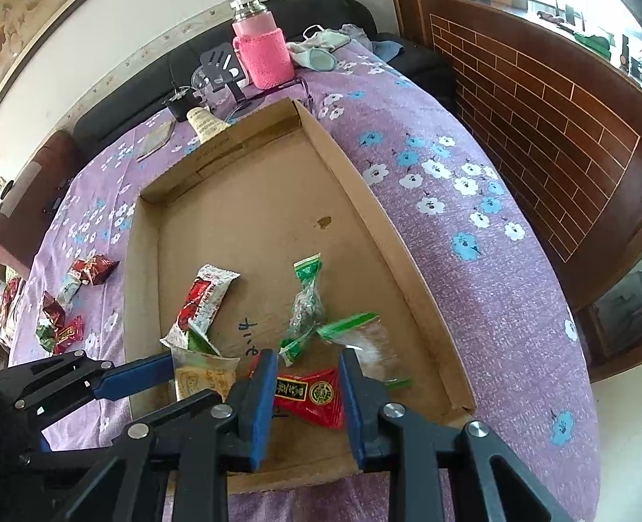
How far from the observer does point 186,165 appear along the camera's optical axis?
27.0cm

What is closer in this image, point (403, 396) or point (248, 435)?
point (248, 435)

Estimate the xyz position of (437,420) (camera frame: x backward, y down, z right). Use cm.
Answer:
(-12.9, 8.7, 6.7)

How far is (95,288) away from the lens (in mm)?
290

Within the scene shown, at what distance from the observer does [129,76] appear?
1.13 meters

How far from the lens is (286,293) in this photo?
0.19 metres

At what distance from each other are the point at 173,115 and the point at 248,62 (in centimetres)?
26.7

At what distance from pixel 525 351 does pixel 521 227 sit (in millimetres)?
105

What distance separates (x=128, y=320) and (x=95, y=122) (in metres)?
1.79

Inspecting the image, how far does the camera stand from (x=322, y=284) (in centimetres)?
18.9

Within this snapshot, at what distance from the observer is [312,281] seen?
17.4cm

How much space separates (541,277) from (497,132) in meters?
0.88

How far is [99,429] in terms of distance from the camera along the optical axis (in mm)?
180

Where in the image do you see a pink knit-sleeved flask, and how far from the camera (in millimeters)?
[263, 57], 373 millimeters

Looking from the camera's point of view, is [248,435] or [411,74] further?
[411,74]

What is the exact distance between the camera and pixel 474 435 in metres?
0.06

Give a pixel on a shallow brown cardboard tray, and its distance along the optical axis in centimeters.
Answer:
(351, 172), 19.0 centimeters

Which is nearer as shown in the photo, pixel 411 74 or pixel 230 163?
pixel 230 163

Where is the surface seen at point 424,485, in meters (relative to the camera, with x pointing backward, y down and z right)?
(-0.046, 0.051, 0.025)
